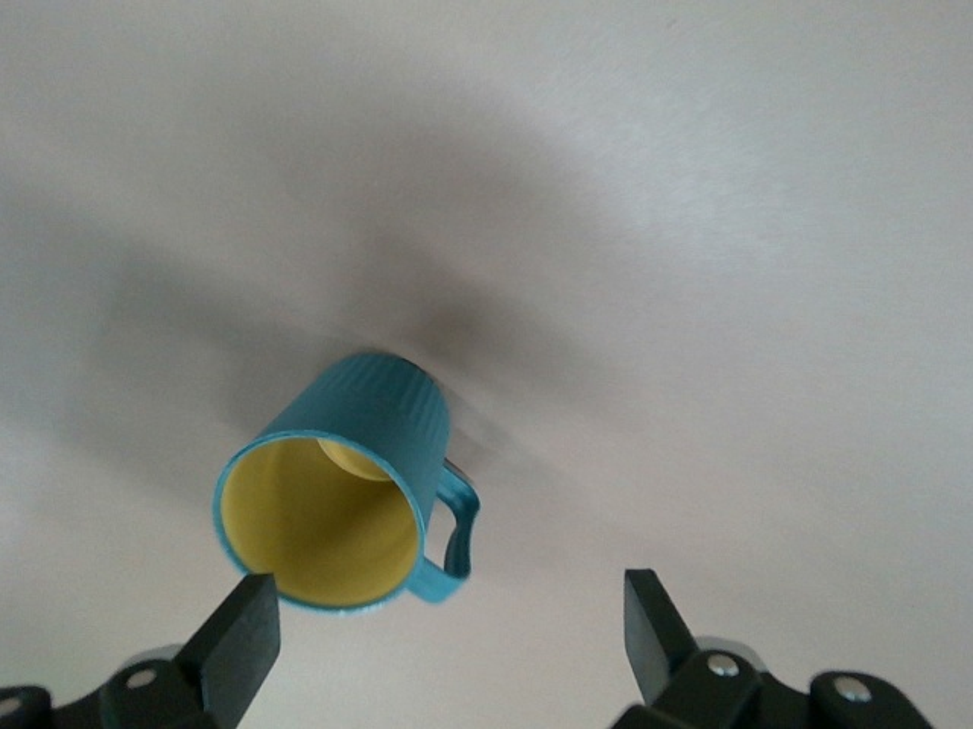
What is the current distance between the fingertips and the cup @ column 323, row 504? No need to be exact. approx. 0.14 metres
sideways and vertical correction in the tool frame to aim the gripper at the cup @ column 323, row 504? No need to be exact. left 0.07 metres; down 0.02 metres
